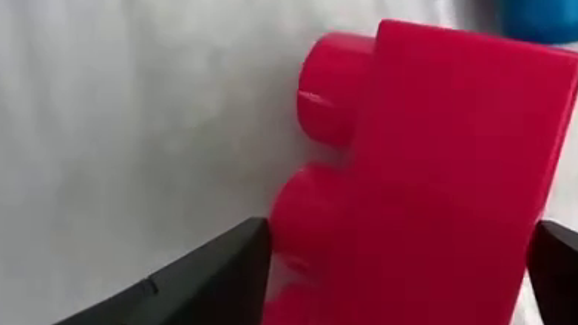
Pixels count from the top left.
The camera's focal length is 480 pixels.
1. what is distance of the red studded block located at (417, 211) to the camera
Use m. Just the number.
0.095
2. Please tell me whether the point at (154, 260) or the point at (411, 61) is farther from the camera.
point at (154, 260)
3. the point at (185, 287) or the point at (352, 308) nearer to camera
point at (185, 287)
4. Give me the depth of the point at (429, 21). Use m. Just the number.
0.128
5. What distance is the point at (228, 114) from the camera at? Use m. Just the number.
0.135
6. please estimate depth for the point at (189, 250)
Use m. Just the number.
0.141
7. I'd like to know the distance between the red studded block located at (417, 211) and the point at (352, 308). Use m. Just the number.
0.026
